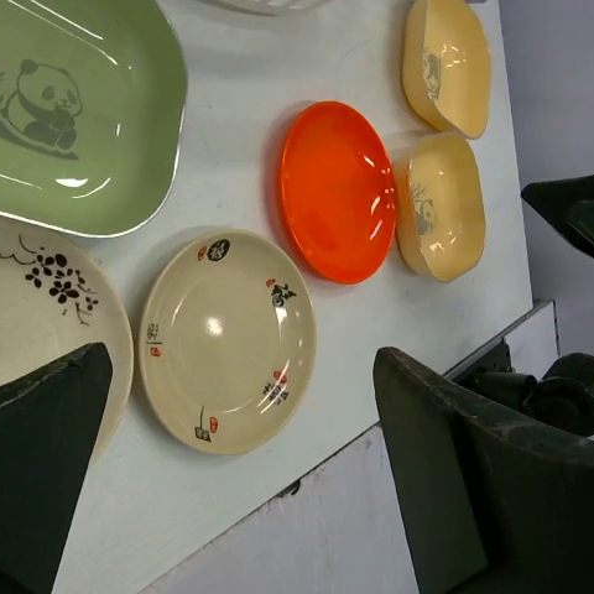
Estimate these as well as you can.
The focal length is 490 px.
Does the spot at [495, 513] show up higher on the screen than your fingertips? no
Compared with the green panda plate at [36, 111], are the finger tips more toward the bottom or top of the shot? bottom
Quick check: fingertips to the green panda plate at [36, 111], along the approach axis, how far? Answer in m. 0.161 m
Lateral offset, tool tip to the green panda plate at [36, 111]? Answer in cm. left by 11.4 cm
